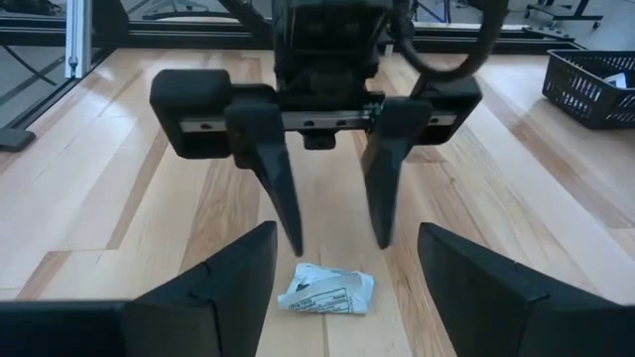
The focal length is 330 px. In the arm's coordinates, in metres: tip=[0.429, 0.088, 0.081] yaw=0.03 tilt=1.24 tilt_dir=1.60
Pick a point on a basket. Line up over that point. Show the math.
Basket: at (598, 103)
Where the gripper would land: (338, 352)
Error right in the image: about 0.280 m
Error up in the image: about 0.236 m
Image right, in the arm's axes = (cos(yaw), sin(yaw)) = (cos(0.03), sin(0.03)) = (1.000, 0.030)
Image up, in the arm's axes = (-sin(yaw), cos(yaw)) = (-0.030, 1.000)
Move = error right * image right + error up * image up = 0.280 * (1.000, 0.030) + 0.236 * (-0.030, 1.000) = (0.273, 0.244) m
Target = tip + move = (0.429, 0.088) + (0.273, 0.244) = (0.702, 0.332) m
Distance to move = sqrt(0.273^2 + 0.244^2) = 0.366 m
Lined up before the move (within 0.02 m)? 0.366 >= 0.02, so no
